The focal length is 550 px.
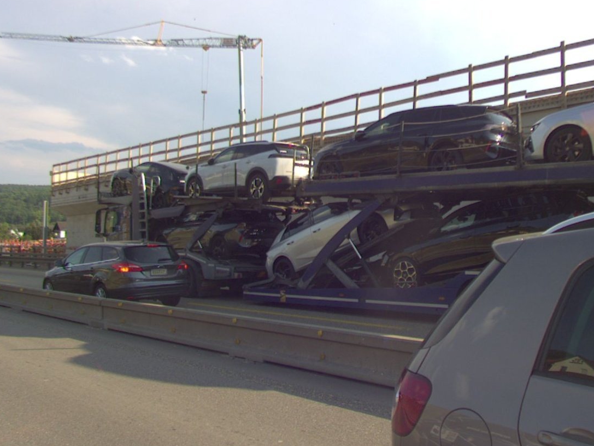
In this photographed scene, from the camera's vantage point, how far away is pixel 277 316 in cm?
1085

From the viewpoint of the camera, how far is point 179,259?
11209 millimetres

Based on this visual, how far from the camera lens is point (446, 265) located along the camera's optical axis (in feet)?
5.86

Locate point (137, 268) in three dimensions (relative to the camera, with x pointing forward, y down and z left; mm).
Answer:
(10818, 865, 3075)

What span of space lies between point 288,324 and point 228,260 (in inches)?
173

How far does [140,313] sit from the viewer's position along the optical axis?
872 centimetres

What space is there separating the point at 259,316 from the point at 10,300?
6.24 m

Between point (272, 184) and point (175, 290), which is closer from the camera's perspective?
point (175, 290)

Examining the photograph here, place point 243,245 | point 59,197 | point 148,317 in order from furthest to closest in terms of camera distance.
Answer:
point 59,197
point 243,245
point 148,317

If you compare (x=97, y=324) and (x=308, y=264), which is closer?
(x=97, y=324)

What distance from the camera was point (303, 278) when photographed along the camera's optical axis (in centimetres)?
1184

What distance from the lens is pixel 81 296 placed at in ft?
33.7

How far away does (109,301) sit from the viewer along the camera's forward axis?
30.8 ft

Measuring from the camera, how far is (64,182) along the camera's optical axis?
38906mm

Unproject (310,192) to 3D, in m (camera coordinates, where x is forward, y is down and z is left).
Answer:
(13.86, -0.73, -0.37)

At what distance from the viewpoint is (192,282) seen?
1125 centimetres

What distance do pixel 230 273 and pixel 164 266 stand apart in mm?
2614

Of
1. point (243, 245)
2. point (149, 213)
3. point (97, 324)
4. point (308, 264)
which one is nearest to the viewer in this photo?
point (97, 324)

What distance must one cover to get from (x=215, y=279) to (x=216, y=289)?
1.84 feet

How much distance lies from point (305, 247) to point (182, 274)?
8.65 feet

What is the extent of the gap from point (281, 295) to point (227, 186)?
3.32 metres

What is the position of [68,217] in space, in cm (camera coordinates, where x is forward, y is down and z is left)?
(3884, -36, 1570)
